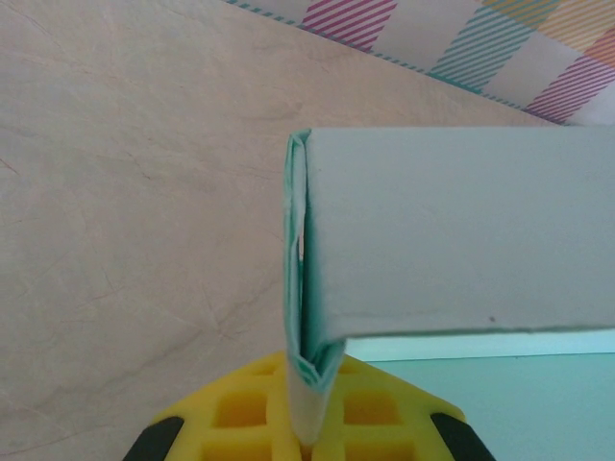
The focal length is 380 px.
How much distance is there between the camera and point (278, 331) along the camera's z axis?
199mm

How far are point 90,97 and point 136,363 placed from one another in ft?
0.543

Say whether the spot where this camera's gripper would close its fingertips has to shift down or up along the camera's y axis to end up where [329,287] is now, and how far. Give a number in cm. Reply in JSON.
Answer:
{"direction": "up", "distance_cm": 2.8}

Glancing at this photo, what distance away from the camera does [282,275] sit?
219 millimetres

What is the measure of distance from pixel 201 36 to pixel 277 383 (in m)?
0.310

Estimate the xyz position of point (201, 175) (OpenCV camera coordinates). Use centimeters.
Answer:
(-6.2, -3.5, 23.3)

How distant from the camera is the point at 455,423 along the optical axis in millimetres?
60

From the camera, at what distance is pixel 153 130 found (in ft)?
0.775

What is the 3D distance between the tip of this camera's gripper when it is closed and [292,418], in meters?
0.035

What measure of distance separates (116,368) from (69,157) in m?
0.118

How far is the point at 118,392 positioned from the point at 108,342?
0.022m

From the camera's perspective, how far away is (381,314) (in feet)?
0.152

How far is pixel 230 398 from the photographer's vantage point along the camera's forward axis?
0.070 meters

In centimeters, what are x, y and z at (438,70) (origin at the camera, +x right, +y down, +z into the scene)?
(17.1, -20.2, 47.0)

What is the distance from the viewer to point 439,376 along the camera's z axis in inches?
5.05

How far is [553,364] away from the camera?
13.4 centimetres

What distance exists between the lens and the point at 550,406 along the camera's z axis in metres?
0.128

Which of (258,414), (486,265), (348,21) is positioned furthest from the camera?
(348,21)

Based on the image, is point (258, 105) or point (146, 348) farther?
point (258, 105)

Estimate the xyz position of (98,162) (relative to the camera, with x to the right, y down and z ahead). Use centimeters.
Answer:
(-11.4, -3.9, 20.9)

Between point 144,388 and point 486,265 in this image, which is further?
point 144,388

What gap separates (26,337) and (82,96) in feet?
0.485

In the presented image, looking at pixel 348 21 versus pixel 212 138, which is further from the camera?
pixel 348 21

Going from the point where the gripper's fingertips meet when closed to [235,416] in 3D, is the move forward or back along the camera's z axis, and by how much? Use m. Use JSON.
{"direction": "back", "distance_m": 0.022}

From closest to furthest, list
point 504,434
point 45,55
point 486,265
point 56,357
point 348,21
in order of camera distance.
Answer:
1. point 486,265
2. point 504,434
3. point 56,357
4. point 45,55
5. point 348,21

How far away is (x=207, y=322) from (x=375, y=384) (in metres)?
0.131

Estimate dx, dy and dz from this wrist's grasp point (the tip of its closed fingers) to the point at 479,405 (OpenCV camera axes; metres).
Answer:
(0.060, 0.024, 0.035)
